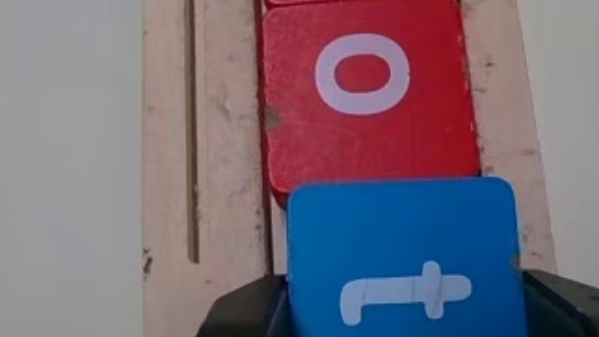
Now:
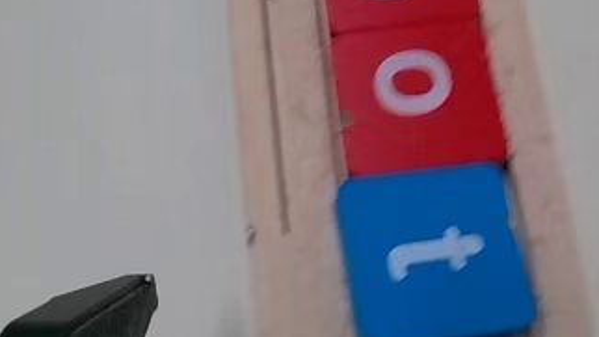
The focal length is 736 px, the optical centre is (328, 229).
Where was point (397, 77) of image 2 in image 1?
[343, 65]
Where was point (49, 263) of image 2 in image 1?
out of view
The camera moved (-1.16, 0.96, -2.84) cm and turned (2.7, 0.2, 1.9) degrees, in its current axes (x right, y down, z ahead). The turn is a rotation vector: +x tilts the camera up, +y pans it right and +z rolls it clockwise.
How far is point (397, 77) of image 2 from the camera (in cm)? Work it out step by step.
Same point in image 1: (343, 65)
Lens distortion: small
Without the rotation = (343, 65) rotated by (-2.7, -0.2, -1.9) degrees = (335, 101)
Shift in x = 335 - 397 = -62 px
Pixels from centre = 335 - 328 = 7 px
Depth = (focal length * move right - pixels from centre * move ahead) / shift = (736 * (-1.16) - 7 * (-2.84)) / (-62) = (-853.76 - (-19.88)) / (-62) = -833.88 / (-62) = 13.4 cm
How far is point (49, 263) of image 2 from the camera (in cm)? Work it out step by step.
Same point in image 1: out of view, so can't triangulate
Depth by eye ~ 14.8 cm
